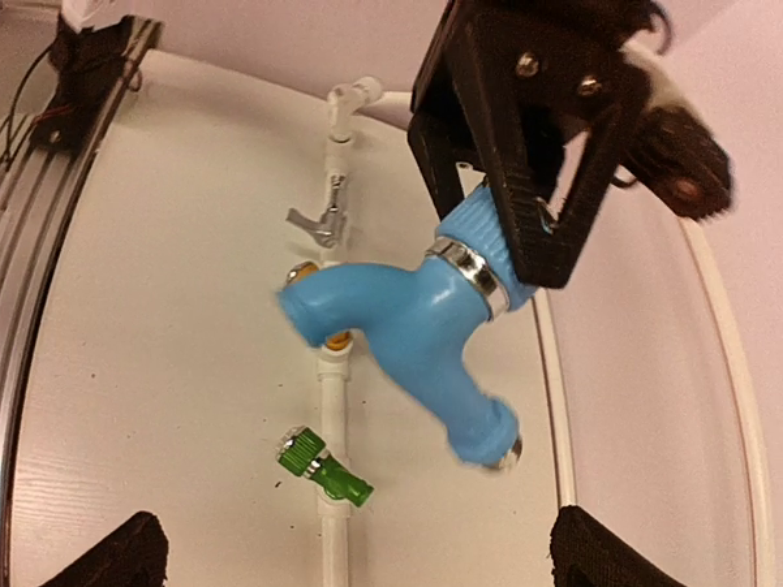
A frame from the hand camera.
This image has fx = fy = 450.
Which way should I jog the tool to line it up with the blue plastic tap-shaped faucet at pixel (x=418, y=315), left or right? right
How far is the blue plastic tap-shaped faucet at pixel (x=418, y=315) displaced vertically from the end effector's aim, in the end effector frame? In centimeters, please. Leave out the unit. Use signs: + is up. 2.8
how much further forward from the gripper tips to the blue plastic tap-shaped faucet at pixel (x=418, y=315)
In centimeters, please. Leave out the unit. 5.8
